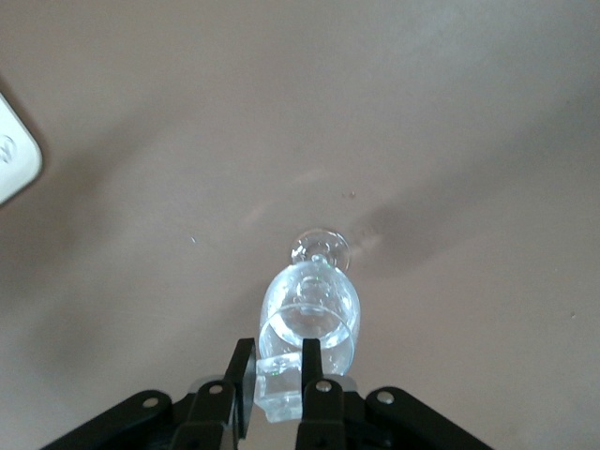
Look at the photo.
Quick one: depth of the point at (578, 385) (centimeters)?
Approximately 43.1 centimeters.
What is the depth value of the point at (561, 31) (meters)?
Looks like 0.352 meters.
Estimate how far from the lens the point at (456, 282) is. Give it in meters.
Depth: 0.417 meters.
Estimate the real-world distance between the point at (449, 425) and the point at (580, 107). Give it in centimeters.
approx 40.2 centimeters
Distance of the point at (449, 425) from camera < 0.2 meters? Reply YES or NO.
YES
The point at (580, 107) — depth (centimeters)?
36.4 centimeters.
